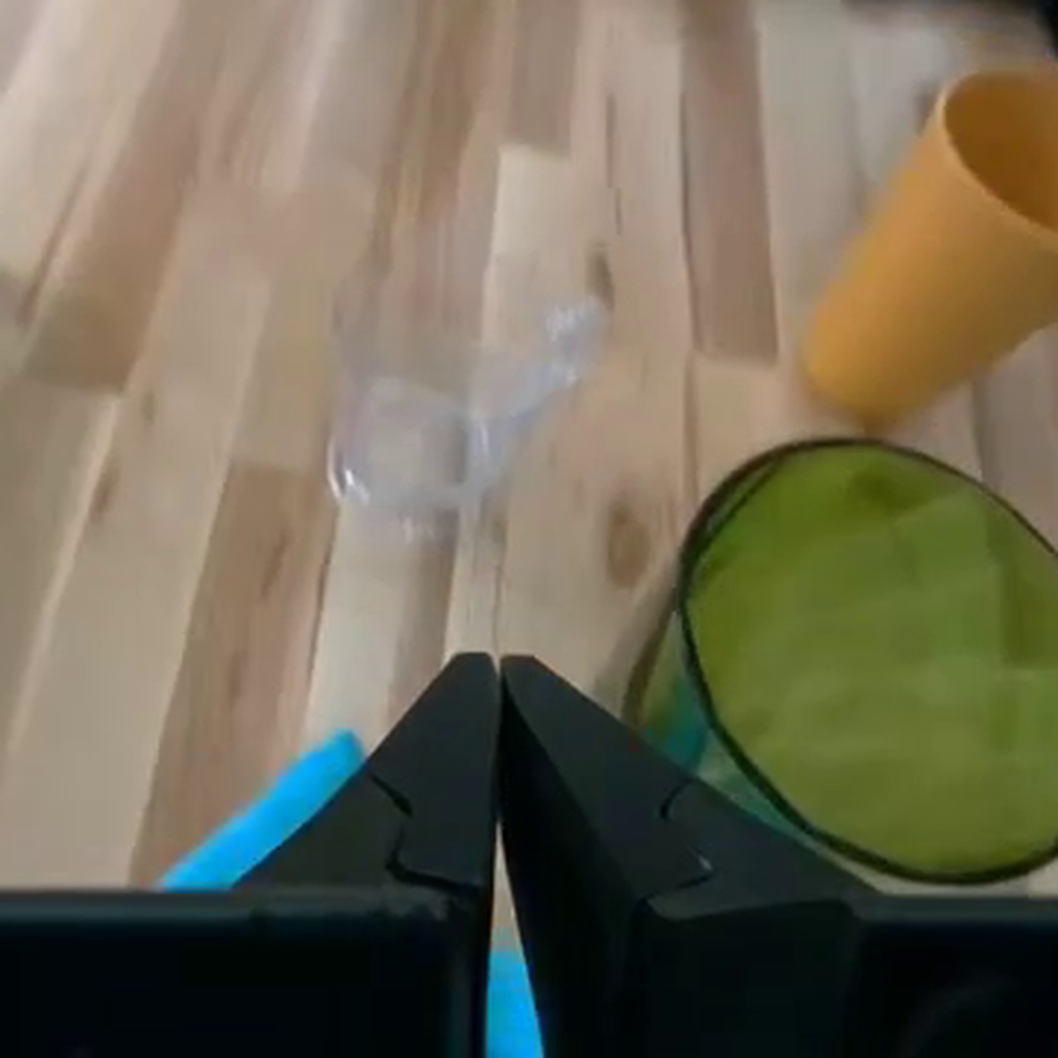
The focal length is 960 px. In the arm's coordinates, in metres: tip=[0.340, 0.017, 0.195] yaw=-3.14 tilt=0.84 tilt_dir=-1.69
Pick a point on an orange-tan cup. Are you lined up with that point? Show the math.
Orange-tan cup: pixel (1015, 251)
Going straight down, the gripper lands at: (366, 912)
Offset right in the image ≈ 0.197 m
Offset up in the image ≈ 0.192 m
Image right, in the arm's axes = (cos(yaw), sin(yaw)) = (cos(-3.14), sin(-3.14)) = (-1.000, -0.002)
Image up, in the arm's axes = (-sin(yaw), cos(yaw)) = (0.002, -1.000)
Move = offset right * image right + offset up * image up = 0.197 * (-1.000, -0.002) + 0.192 * (0.002, -1.000) = (-0.197, -0.192) m
New position = tip + move = (0.340, 0.017) + (-0.197, -0.192) = (0.143, -0.175) m
Length of the move = sqrt((-0.197)^2 + (-0.192)^2) = 0.275 m
Lined up (within 0.02 m)? 0.275 >= 0.02, so no
